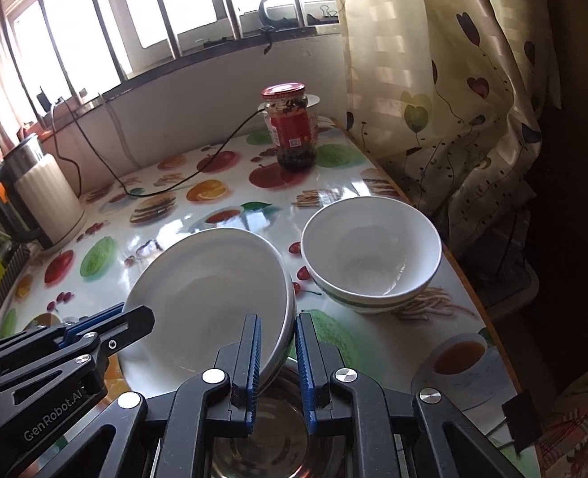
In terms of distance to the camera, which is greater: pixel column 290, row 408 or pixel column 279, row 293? Pixel column 290, row 408 is more distant.
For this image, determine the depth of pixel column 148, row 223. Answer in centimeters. I'd say 41 cm.
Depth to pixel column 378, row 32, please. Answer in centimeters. About 37 cm from the camera.
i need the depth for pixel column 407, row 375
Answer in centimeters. Approximately 19 cm.
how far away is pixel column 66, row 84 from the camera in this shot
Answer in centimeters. Its depth is about 42 cm.
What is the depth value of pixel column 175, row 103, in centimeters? It's roughly 53 cm from the lens.
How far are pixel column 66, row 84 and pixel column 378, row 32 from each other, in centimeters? They're about 71 cm apart.
